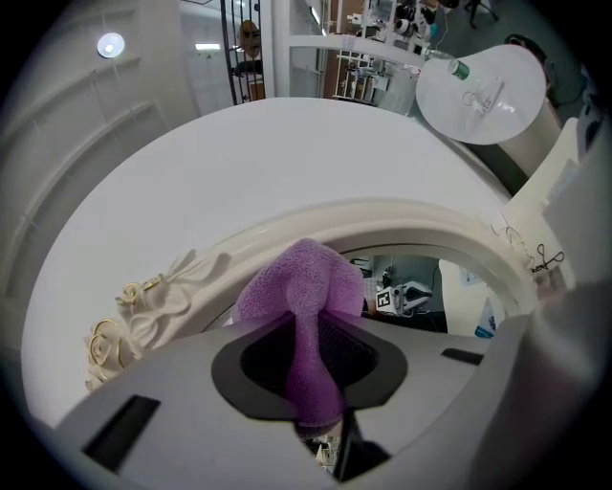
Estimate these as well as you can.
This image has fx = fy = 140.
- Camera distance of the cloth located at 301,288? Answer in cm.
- 10.0 centimetres
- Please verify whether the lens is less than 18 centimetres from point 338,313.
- Yes
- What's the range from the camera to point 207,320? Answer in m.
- 0.098 metres
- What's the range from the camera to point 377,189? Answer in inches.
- 6.1 inches
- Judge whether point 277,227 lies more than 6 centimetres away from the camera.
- Yes
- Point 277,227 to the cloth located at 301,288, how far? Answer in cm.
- 5.5 centimetres
